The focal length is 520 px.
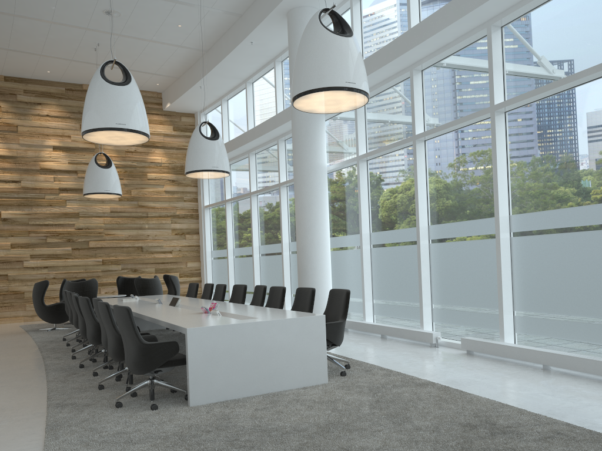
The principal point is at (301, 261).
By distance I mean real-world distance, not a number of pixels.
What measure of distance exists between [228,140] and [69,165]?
14.9ft

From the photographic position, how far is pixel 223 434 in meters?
3.99

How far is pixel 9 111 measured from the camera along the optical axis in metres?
14.1

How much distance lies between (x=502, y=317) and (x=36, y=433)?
531 centimetres

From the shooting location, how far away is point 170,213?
16.0m

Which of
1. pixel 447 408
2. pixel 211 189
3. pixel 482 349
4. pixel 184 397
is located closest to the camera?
pixel 447 408

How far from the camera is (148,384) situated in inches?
199

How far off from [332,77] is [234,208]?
9.65m

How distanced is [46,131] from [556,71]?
13282 millimetres

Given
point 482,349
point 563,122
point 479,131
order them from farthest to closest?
1. point 479,131
2. point 482,349
3. point 563,122

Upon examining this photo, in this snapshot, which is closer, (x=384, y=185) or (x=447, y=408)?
(x=447, y=408)

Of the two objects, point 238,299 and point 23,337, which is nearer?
point 238,299

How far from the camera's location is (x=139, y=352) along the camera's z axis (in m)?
4.79

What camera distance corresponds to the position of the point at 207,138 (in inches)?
389

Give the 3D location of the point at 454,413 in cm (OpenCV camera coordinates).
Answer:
(126, 125, 428)

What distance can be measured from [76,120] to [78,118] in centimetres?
7

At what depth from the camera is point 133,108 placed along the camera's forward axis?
681 cm

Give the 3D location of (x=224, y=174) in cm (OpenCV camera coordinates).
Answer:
(-148, -170, 1011)

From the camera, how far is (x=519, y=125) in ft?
21.2

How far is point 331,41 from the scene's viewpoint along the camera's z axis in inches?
216

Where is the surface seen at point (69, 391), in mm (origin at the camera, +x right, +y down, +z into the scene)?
(-2498, 1406, 5616)

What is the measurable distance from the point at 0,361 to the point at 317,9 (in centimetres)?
826

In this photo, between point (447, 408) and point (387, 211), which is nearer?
point (447, 408)
